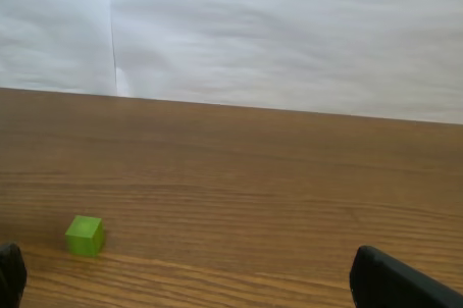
the green cube physical width	0.04 m
camera-to-green cube distance	0.30 m
